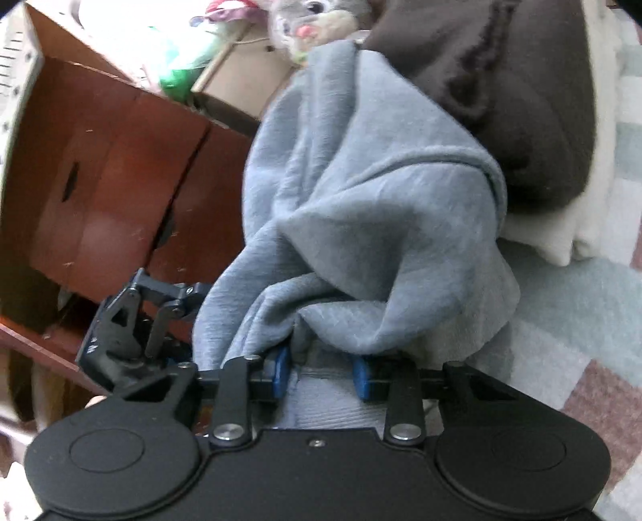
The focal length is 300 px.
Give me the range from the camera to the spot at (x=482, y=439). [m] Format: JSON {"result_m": 0.049}
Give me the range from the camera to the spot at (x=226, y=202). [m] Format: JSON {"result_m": 0.449}
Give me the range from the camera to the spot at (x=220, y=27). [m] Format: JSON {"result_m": 0.476}
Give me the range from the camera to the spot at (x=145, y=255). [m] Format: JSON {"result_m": 0.403}
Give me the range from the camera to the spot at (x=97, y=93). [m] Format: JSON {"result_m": 0.292}
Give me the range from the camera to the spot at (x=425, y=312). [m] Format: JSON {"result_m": 0.074}
